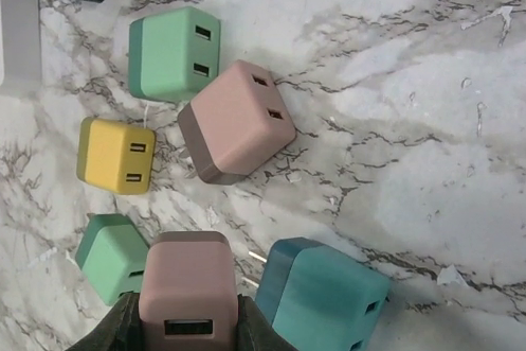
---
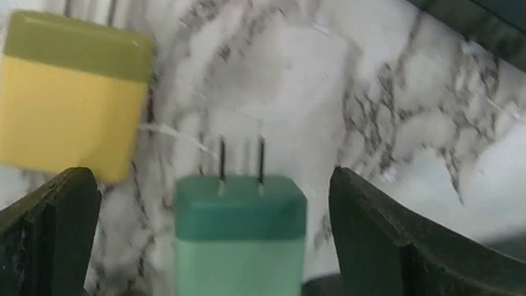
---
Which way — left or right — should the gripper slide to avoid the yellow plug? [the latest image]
right
